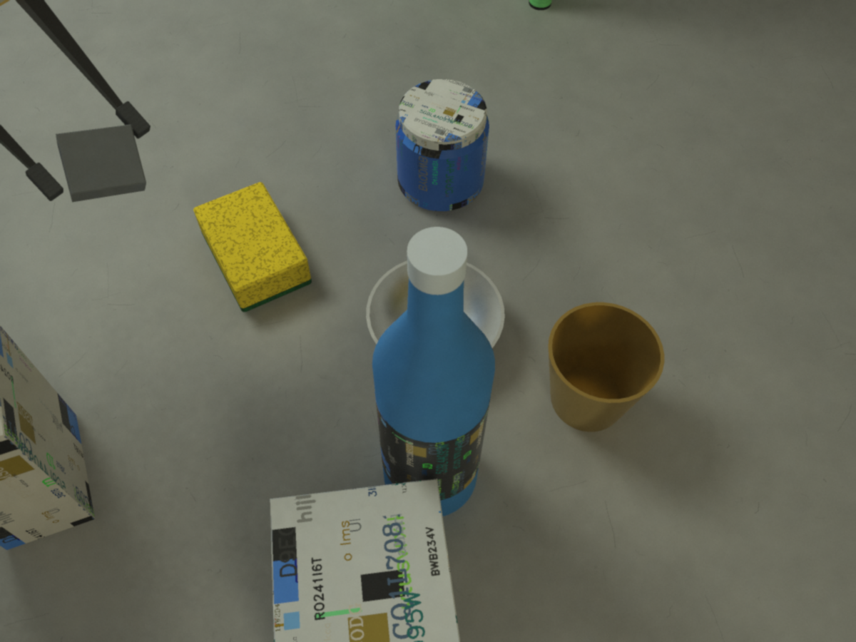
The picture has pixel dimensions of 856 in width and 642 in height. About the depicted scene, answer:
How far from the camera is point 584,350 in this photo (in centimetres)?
68.7

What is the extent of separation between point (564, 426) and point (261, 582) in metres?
0.273

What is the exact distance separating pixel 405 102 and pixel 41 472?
1.418ft

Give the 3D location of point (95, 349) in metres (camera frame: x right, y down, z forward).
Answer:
(-0.294, 0.026, 0.714)

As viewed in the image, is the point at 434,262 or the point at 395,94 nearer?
the point at 434,262

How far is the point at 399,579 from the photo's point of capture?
51.5 centimetres

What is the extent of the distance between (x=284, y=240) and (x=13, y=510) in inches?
12.16

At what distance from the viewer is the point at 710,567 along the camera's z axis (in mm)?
619

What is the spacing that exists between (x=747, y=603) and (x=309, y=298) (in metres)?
0.441

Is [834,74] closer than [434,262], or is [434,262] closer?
[434,262]

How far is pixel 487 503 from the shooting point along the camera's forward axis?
64.4 centimetres

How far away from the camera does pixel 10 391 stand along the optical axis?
0.532m

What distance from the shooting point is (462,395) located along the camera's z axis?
0.474 meters

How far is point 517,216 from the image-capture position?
31.40 inches

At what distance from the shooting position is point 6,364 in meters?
0.543

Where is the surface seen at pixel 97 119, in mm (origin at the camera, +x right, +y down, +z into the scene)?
(-353, -215, 862)

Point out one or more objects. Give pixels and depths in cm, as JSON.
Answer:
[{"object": "sponge", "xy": [253, 246], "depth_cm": 72.9}, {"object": "cup", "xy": [601, 364], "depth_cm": 69.7}]

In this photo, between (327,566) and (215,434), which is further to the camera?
(215,434)
